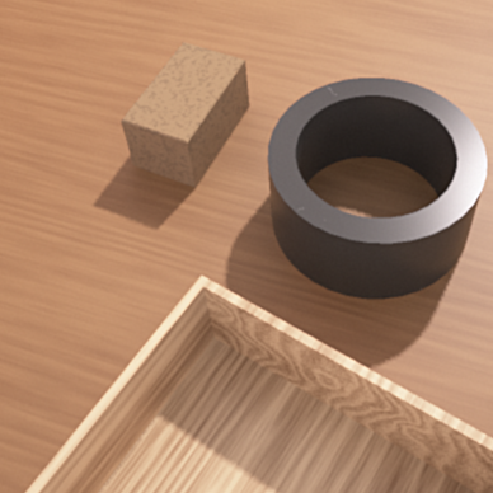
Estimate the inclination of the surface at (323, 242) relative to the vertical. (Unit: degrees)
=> ~0 degrees
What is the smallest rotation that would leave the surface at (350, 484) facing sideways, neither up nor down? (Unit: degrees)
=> ~90 degrees
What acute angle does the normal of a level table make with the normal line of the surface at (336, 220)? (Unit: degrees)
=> ~0 degrees
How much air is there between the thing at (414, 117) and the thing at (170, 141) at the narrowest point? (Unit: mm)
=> ~40 mm
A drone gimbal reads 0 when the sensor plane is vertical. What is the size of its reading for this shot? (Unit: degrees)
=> ~56 degrees
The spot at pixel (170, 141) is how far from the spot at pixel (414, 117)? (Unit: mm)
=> ~124 mm
